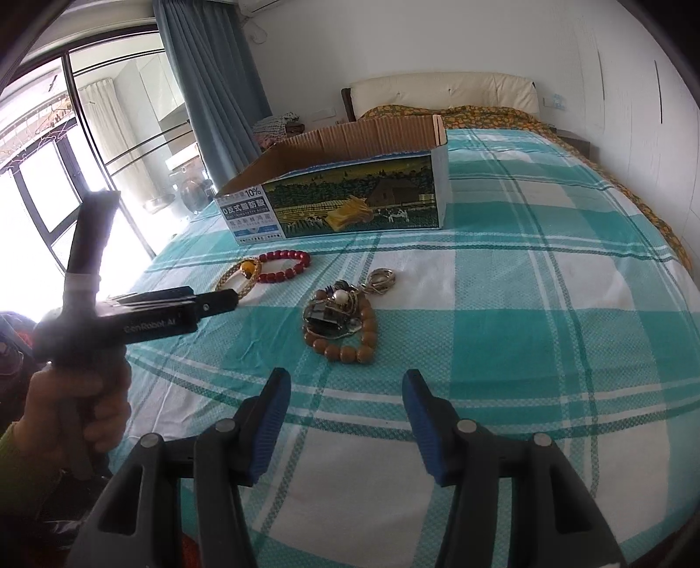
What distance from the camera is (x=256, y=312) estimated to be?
9.43 inches

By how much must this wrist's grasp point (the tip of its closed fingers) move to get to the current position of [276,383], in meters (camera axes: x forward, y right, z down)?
(-0.030, -0.028, -0.005)

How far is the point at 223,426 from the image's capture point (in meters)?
0.07

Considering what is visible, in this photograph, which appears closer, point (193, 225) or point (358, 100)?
point (193, 225)

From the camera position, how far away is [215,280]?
1.010 ft

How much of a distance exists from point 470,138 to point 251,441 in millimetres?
684

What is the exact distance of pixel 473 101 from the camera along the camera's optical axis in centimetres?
154.7

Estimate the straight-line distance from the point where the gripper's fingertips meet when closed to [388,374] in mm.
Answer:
44

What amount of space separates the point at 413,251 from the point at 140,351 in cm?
32.4

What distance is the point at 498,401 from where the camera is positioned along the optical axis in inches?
5.07

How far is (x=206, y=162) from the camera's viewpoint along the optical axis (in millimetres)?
1506

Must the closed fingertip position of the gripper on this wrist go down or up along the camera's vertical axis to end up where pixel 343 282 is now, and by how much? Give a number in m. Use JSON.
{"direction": "up", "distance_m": 0.052}

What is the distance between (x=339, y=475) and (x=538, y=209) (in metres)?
0.33

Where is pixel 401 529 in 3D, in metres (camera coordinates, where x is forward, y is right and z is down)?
(0.094, 0.028, 0.112)

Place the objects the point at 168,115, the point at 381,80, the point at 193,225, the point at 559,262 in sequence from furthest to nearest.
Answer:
the point at 168,115 > the point at 381,80 > the point at 193,225 > the point at 559,262

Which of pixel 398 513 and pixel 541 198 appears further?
pixel 541 198

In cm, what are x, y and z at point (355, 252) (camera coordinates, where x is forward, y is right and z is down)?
(26.5, 1.0, -5.0)

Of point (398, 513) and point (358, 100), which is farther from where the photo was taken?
point (358, 100)

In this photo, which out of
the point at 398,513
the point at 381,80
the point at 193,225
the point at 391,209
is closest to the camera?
the point at 398,513

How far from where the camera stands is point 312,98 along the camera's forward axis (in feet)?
6.63

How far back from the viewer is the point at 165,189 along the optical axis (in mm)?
2367

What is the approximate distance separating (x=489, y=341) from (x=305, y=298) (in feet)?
0.51

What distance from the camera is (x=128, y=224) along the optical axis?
3.969 ft

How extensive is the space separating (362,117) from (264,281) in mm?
2228

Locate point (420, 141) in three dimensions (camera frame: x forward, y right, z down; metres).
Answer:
(0.352, 0.117, -0.251)

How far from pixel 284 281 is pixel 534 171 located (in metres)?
0.42

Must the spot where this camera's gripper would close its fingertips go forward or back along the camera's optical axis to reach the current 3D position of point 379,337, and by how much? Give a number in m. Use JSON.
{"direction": "forward", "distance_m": 0.057}
